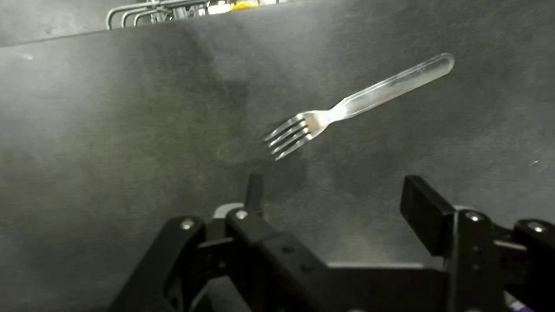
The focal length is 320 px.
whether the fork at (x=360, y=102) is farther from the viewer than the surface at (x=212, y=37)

Yes

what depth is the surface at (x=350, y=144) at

About 28.3 centimeters

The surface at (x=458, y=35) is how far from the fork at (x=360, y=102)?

About 9.8 centimeters

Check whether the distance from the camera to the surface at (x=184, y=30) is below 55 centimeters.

Yes

